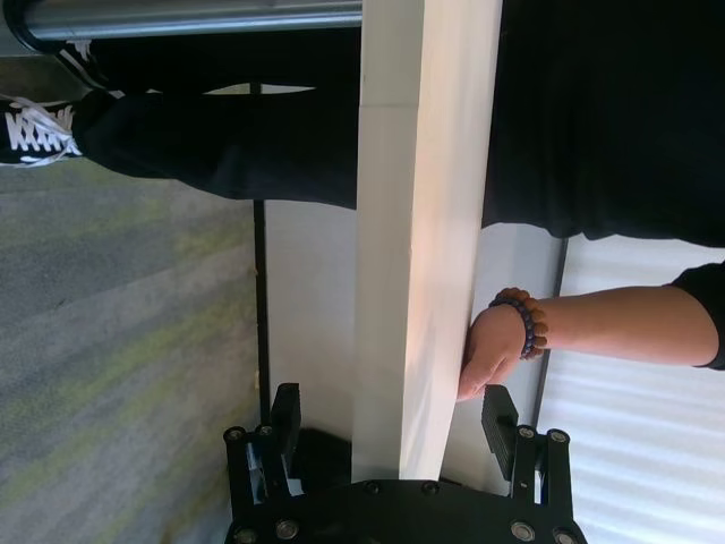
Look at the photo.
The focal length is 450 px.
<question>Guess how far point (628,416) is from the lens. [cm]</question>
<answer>130.7</answer>
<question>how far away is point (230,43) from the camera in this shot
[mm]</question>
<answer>694</answer>
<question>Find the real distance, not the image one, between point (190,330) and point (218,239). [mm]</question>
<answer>280</answer>
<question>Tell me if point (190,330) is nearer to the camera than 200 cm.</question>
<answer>Yes</answer>
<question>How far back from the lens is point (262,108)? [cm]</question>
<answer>65.8</answer>
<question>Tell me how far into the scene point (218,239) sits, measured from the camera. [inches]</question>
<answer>53.1</answer>
